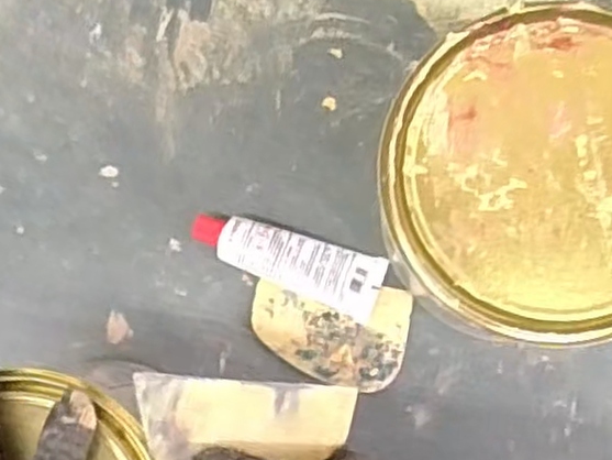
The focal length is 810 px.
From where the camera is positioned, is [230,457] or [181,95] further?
[181,95]

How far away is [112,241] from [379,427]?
0.212m

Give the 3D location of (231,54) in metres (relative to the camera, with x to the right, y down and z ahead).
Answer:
(-0.050, -0.117, 0.546)

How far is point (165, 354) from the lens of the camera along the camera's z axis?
0.527 m

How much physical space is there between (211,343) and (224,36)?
0.205m

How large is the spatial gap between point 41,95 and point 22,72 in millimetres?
21

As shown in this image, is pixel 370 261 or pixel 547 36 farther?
pixel 370 261

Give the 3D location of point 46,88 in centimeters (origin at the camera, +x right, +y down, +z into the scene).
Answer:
(-17.7, -9.6, 55.5)

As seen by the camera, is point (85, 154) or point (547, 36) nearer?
point (547, 36)

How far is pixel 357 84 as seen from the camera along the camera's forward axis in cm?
53.4

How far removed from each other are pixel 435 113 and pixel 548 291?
99 millimetres

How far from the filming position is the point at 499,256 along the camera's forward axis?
379mm

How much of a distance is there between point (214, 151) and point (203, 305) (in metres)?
0.102

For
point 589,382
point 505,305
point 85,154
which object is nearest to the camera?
point 505,305

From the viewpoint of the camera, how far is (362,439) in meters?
0.501

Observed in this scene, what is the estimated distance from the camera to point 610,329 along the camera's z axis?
0.376 meters

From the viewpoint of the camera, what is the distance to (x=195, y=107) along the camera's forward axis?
1.784ft

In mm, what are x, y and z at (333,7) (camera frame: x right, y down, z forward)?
(18, -147, 543)

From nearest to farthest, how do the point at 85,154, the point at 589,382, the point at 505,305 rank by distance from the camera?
the point at 505,305
the point at 589,382
the point at 85,154

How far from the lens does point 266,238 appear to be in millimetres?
504

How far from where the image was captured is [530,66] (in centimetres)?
38.8

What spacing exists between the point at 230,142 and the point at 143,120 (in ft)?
0.201

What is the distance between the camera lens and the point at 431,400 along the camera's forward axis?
1.658 feet
